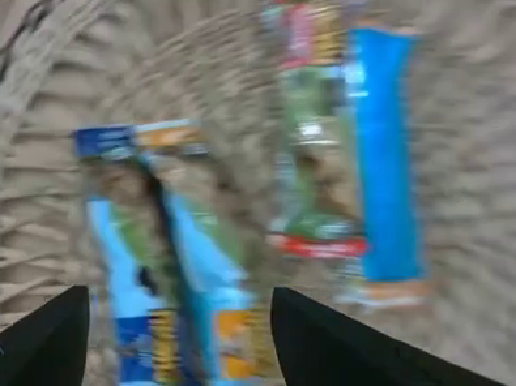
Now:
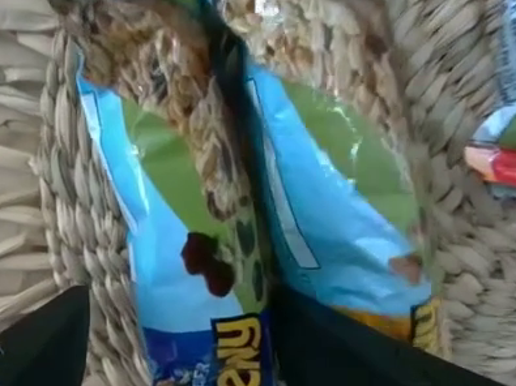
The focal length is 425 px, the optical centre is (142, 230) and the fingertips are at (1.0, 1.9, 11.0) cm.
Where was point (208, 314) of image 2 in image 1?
[145, 307]
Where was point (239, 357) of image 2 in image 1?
[163, 332]
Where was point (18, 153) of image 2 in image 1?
[51, 230]
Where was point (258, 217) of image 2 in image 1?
[174, 261]
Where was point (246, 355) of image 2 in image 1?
[167, 330]
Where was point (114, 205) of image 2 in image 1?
[99, 259]
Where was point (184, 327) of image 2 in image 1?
[133, 314]
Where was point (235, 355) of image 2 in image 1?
[160, 330]
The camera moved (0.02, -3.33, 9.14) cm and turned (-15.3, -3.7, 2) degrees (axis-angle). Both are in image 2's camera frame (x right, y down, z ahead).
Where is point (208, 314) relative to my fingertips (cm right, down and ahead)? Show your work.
In image 1: (145, 307)
Lens distortion: small
With the camera's turn undone = (145, 307) rotated by (15.3, 3.7, -2) degrees = (173, 192)
Shift in y = 192 − 314 = -122 px
Pixels from centre = 192 − 230 = -38 px
Depth = (focal length × move down − pixels from centre × move ahead) / shift = (425 × (-3.33) − (-38) × 9.14) / (-122) = (-1415.25 − (-347.32)) / (-122) = -1067.93 / (-122) = 8.8 cm
Right of the camera = (x − centre x) × depth / focal length = (208 − 142) × 8.8 / 425 = 1.4 cm
Down from the camera = (y − centre y) × depth / focal length = (314 − 230) × 8.8 / 425 = 1.7 cm
From the fingertips = (right, down, depth) − fingertips = (1.4, 1.7, 8.8) − (1.0, 1.9, 11.0) = (0.4, -0.2, -2.2) cm
Would closing now pinch that exact spot? yes
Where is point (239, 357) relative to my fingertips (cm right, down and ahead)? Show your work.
In image 1: (163, 332)
Lens distortion: small
With the camera's turn undone = (163, 332) rotated by (15.3, 3.7, -2) degrees = (191, 216)
Shift in y = 216 − 357 = -141 px
Pixels from centre = 216 − 230 = -14 px
Depth = (focal length × move down − pixels from centre × move ahead) / shift = (425 × (-3.33) − (-14) × 9.14) / (-141) = (-1415.25 − (-127.96)) / (-141) = -1287.29 / (-141) = 9.1 cm
Right of the camera = (x − centre x) × depth / focal length = (239 − 142) × 9.1 / 425 = 2.1 cm
Down from the camera = (y − centre y) × depth / focal length = (357 − 230) × 9.1 / 425 = 2.7 cm
From the fingertips = (right, down, depth) − fingertips = (2.1, 2.7, 9.1) − (1.0, 1.9, 11.0) = (1.1, 0.8, -1.9) cm
Would closing now pinch that exact spot? yes
